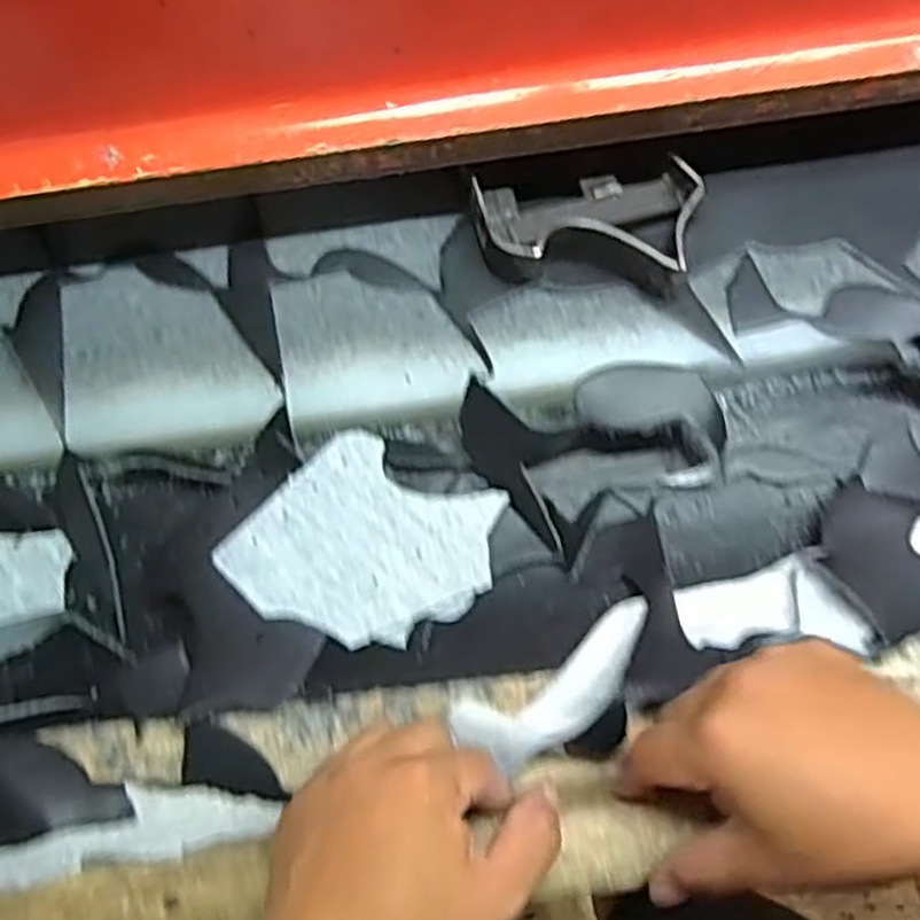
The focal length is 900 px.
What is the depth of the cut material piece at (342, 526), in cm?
45.7
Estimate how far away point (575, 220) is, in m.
0.449
